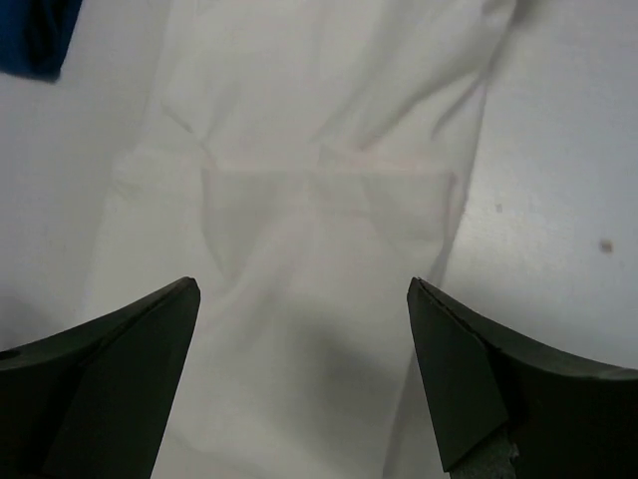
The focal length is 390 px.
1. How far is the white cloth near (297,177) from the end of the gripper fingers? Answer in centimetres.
about 13.3 cm
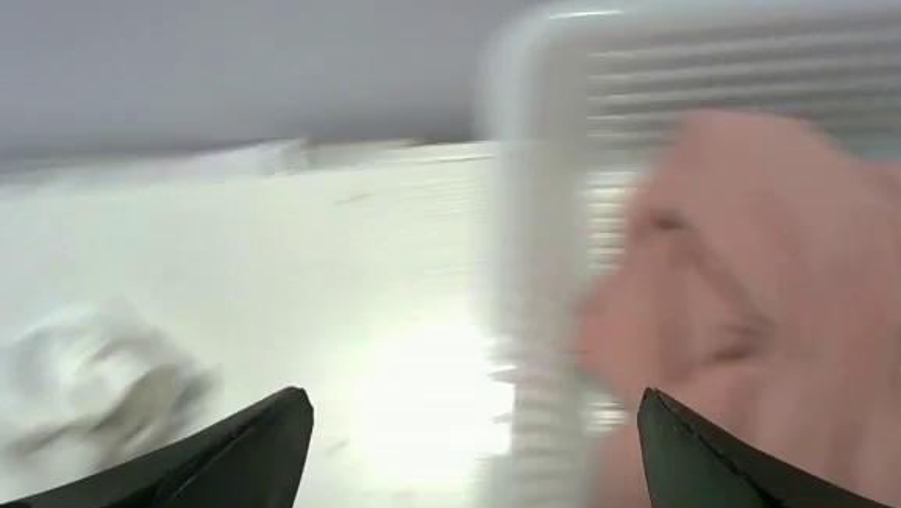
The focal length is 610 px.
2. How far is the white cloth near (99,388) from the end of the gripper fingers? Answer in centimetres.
about 34.8 cm
